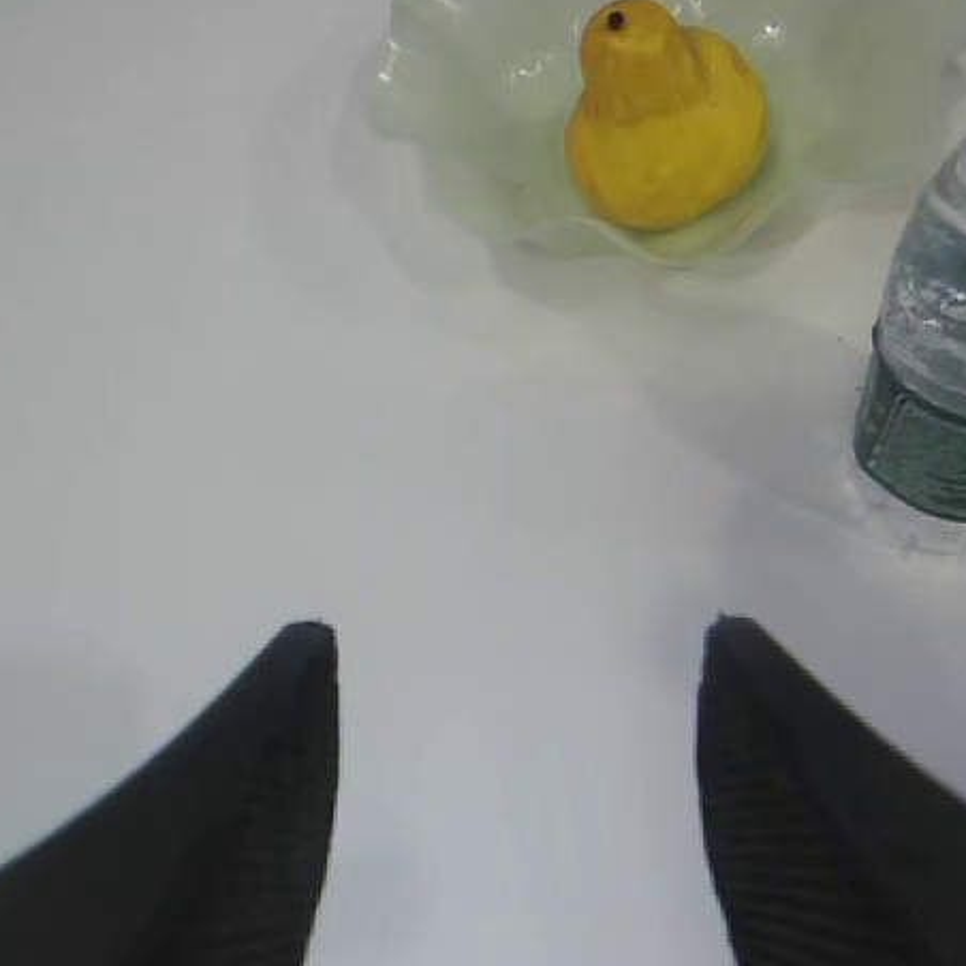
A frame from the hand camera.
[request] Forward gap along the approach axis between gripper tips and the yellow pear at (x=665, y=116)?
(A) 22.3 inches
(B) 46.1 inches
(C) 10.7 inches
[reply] C
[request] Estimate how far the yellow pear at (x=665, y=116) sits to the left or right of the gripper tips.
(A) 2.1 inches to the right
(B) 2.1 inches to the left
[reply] A
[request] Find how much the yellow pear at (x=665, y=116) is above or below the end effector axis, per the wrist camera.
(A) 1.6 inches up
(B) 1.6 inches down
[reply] A
